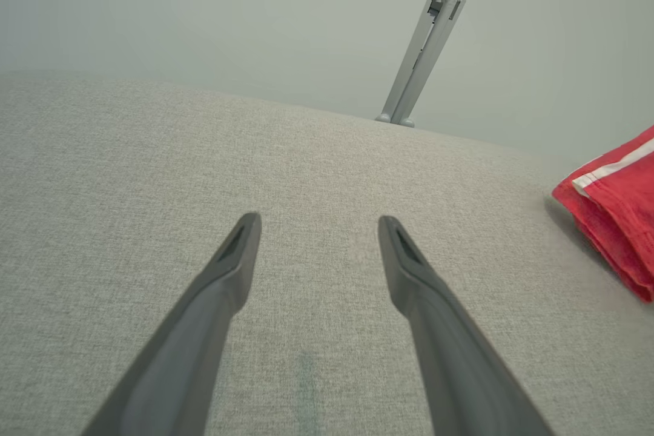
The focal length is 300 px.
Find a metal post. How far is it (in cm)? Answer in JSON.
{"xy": [419, 60], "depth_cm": 62.0}
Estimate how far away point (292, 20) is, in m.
0.555
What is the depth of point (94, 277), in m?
0.165
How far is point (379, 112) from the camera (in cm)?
69.3
